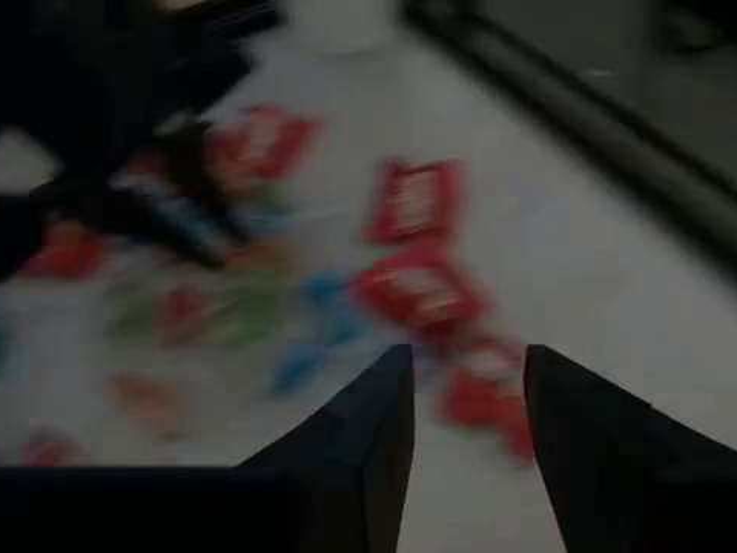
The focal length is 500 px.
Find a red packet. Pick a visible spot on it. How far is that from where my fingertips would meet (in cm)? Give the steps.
Where the fingertips would meet: at (475, 364), depth: about 10.9 cm
Red packet: at (416, 205), depth: about 38.3 cm
Forward = object depth - fingertip depth = 38.3 - 10.9 = 27.4 cm
Right of the fingertips: about -1.8 cm
Down from the fingertips: about -7.5 cm
Distance = sqrt(forward^2 + right^2 + down^2) = sqrt(27.4^2 + (-1.8)^2 + (-7.5)^2) = 28.5 cm
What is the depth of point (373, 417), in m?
0.071
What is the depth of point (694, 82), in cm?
179.0
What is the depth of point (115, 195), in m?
0.259
